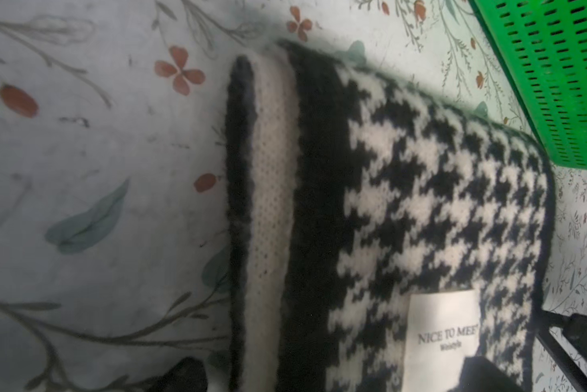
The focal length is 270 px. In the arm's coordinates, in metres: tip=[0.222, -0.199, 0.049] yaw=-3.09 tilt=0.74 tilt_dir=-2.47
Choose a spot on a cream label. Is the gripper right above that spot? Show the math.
Cream label: pixel (440, 343)
Going straight down, the gripper lands at: (329, 369)
Gap right in the image ≈ 0.053 m
Gap up in the image ≈ -0.004 m
Image right, in the arm's axes = (cos(yaw), sin(yaw)) = (cos(-3.09), sin(-3.09)) = (-0.999, -0.052)
Image up, in the arm's axes = (-sin(yaw), cos(yaw)) = (0.052, -0.999)
Move = gap right * image right + gap up * image up = 0.053 * (-0.999, -0.052) + (-0.004) * (0.052, -0.999) = (-0.053, 0.001) m
Target = tip + move = (0.222, -0.199) + (-0.053, 0.001) = (0.169, -0.198) m
Length of the move = sqrt((-0.053)^2 + 0.001^2) = 0.053 m
Lined up (within 0.02 m)? 0.053 >= 0.02, so no
